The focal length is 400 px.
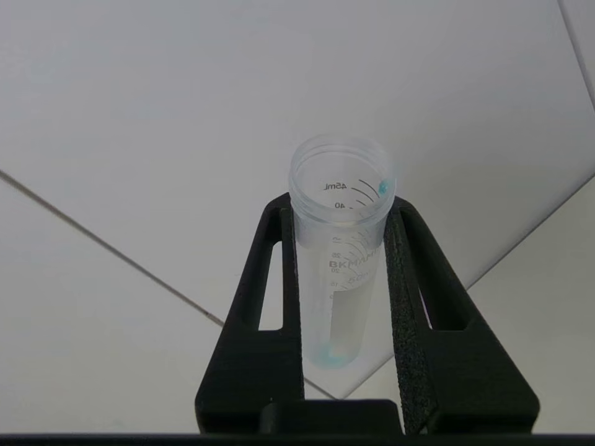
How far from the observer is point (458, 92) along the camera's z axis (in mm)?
336

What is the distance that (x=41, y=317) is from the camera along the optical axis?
1.024 feet

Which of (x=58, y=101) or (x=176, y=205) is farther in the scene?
(x=176, y=205)

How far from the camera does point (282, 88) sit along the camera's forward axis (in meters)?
0.293

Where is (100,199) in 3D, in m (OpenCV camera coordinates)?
(-0.141, -0.017, 0.289)

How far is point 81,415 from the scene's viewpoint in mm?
359

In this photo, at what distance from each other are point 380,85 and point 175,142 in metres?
0.164

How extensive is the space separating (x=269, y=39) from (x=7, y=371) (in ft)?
1.081

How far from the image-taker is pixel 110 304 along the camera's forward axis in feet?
1.061

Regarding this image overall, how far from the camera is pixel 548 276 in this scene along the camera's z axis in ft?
1.267

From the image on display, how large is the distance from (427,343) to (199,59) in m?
0.254

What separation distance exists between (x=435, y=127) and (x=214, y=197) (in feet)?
0.646

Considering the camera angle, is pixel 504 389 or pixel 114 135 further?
pixel 114 135

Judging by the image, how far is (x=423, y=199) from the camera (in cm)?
36.9

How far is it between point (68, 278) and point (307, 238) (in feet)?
0.850

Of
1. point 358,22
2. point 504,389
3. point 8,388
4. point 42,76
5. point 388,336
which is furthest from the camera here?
point 388,336

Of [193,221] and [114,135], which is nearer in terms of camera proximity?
[114,135]

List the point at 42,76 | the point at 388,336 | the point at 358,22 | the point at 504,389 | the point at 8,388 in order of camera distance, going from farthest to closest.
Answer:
the point at 388,336 → the point at 8,388 → the point at 358,22 → the point at 42,76 → the point at 504,389

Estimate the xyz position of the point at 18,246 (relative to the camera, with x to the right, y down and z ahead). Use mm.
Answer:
(-199, 17, 287)

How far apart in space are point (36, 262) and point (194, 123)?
0.509 feet

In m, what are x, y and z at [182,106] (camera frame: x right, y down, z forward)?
(-0.080, -0.081, 0.280)

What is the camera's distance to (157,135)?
0.925 feet

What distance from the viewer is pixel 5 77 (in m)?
0.245
